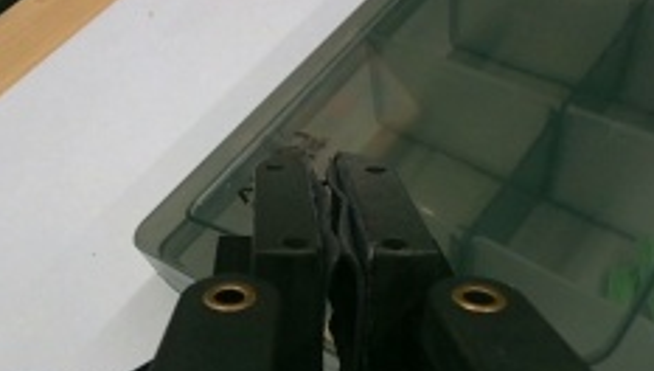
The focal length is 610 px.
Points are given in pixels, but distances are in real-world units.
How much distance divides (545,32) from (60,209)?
192 mm

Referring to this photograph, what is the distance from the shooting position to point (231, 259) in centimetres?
9.7

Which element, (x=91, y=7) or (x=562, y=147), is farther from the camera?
(x=91, y=7)

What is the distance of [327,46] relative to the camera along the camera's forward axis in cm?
20.2

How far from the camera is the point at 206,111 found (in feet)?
0.837

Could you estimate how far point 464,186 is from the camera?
8.20 inches

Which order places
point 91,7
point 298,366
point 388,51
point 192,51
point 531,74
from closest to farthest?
point 298,366
point 388,51
point 531,74
point 192,51
point 91,7

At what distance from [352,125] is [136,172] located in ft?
0.288

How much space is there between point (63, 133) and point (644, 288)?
9.01 inches

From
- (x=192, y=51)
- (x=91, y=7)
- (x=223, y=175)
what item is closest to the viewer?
(x=223, y=175)

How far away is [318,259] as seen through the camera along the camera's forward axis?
0.282 ft

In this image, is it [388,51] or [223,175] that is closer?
[223,175]

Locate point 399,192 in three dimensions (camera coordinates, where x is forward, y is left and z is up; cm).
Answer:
(10.3, -1.2, -0.1)

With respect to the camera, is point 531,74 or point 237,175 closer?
point 237,175

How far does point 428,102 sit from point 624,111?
0.226 ft

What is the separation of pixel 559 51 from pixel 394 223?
0.157 metres

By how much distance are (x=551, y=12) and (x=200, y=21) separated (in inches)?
6.26

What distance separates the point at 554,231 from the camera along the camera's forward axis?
0.194 meters

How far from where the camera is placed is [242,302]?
7.6 centimetres

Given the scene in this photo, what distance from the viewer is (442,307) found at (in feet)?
0.249

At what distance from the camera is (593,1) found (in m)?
0.202

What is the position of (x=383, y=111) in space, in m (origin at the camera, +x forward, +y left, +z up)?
(0.226, -0.020, 0.027)

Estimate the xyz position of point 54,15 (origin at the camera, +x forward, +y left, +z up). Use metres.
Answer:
(0.359, 0.163, 0.101)
